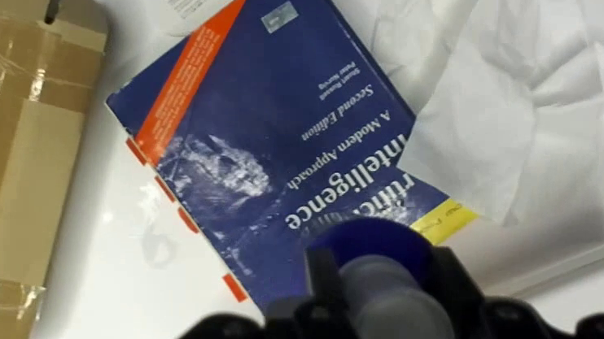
**Question:** what is distance of the cap @ x=404, y=328 to the camera
Measure in m.
**Answer:** 0.136 m

**Question:** In this picture, how far from the camera is the spot at x=28, y=310, in m?
**Answer:** 0.447 m

**Question:** Find the distance between the spot at x=356, y=8 and the camera. Measure in m.
**Answer:** 0.497 m

**Question:** distance camera the spot at x=533, y=28
Measure in m.
**Answer:** 0.486 m

**Question:** Now find how far the cap @ x=404, y=328 is from the spot at x=356, y=8. Measure in m.
**Answer:** 0.397 m

**Question:** Is the spot at x=435, y=27 less than 1 m out from the lens? Answer yes or no.
**Answer:** Yes

**Question:** What is the distance between the camera and the spot at x=217, y=252, in m?
**Answer:** 0.454 m

**Question:** What distance is the spot at x=387, y=85 from the camera at, in m?
**Answer:** 0.458 m

